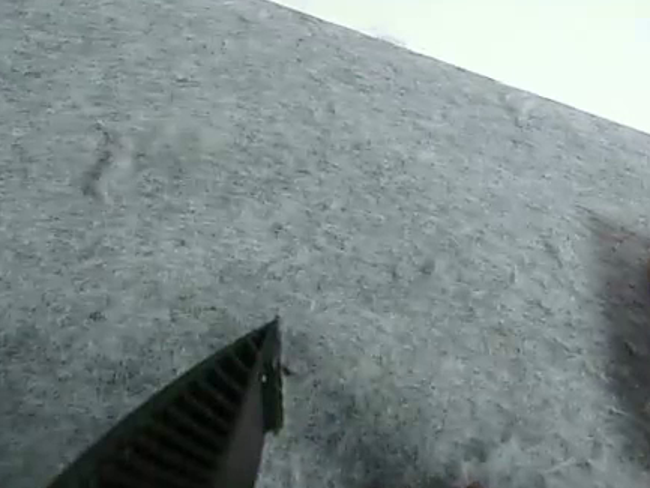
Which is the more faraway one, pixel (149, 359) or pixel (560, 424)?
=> Pixel (560, 424) sits farther back.
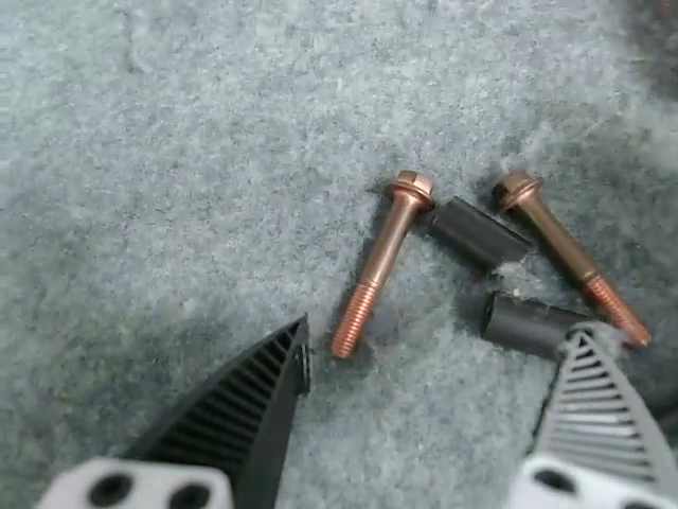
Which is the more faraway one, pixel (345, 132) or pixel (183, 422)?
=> Pixel (345, 132) sits farther back.
